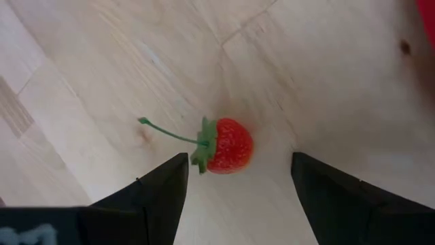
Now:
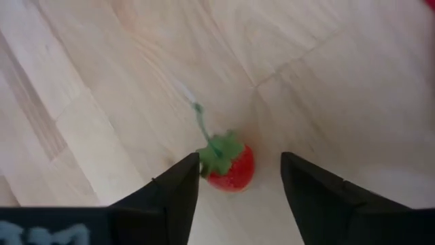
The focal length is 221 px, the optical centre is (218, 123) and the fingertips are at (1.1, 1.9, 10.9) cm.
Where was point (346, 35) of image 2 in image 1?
out of view
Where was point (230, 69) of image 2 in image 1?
[194, 26]
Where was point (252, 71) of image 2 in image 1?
[217, 28]
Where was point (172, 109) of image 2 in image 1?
[138, 74]
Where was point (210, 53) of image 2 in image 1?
[172, 9]
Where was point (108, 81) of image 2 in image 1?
[68, 48]
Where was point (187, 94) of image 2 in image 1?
[152, 57]
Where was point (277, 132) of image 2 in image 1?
[246, 92]
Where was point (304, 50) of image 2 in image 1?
[269, 1]
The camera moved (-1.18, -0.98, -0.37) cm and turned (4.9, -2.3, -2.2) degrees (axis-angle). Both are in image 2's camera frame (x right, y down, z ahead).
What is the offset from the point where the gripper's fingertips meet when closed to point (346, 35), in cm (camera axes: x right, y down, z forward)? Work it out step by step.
In image 1: out of view, so can't triangulate
Depth by eye ≈ 9.5 cm
Right of the camera = (x - centre x) · depth / focal length = (346 - 218) · 9.5 / 221 = 5.5 cm
Down from the camera = (y - centre y) · depth / focal length = (35 - 123) · 9.5 / 221 = -3.8 cm
Offset = (right, down, depth) - fingertips = (5.5, -3.8, 9.5) - (1.1, 1.9, 10.9) = (4.4, -5.7, -1.4) cm
Between the fingers? no
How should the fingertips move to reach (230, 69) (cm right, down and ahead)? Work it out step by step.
In image 1: (194, 26)
Lens distortion: small
Without the rotation = (194, 26) rotated by (-4.9, 2.3, 2.2) degrees = (207, 47)
Shift in x = 207 - 230 = -23 px
Pixels from centre = 207 - 218 = -11 px
Depth = (focal length · move right - pixels from centre · move ahead) / shift = (221 · (-1.18) - (-11) · (-0.37)) / (-23) = (-260.78 - 4.07) / (-23) = -264.85 / (-23) = 11.5 cm
Right of the camera = (x - centre x) · depth / focal length = (230 - 218) · 11.5 / 221 = 0.6 cm
Down from the camera = (y - centre y) · depth / focal length = (69 - 123) · 11.5 / 221 = -2.8 cm
Offset = (right, down, depth) - fingertips = (0.6, -2.8, 11.5) - (1.1, 1.9, 10.9) = (-0.5, -4.7, 0.6) cm
Between the fingers? no
